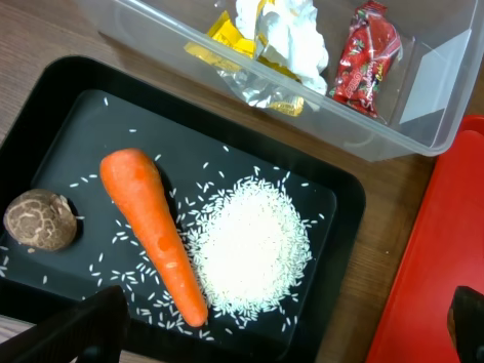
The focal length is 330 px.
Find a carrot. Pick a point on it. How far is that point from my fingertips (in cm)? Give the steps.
Where the fingertips would meet: pixel (288, 303), depth ≈ 9.5 cm
Carrot: pixel (130, 177), depth ≈ 24.3 cm
Forward = object depth - fingertip depth = 24.3 - 9.5 = 14.8 cm
Right of the fingertips ≈ -11.7 cm
Down from the fingertips ≈ -4.0 cm
Straight-line distance = sqrt(forward^2 + right^2 + down^2) = sqrt(14.8^2 + (-11.7)^2 + (-4.0)^2) = 19.3 cm
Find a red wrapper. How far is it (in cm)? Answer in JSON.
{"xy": [371, 47], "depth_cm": 32.2}
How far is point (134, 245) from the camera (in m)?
0.274
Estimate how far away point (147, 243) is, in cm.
25.4
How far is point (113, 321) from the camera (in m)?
0.088
